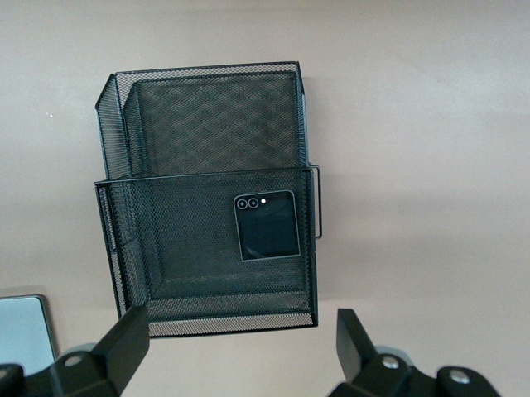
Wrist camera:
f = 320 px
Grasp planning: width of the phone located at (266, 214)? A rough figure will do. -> I'd estimate 7 centimeters.
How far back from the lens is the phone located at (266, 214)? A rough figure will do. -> The camera is 38 centimeters from the phone located at (266, 214).
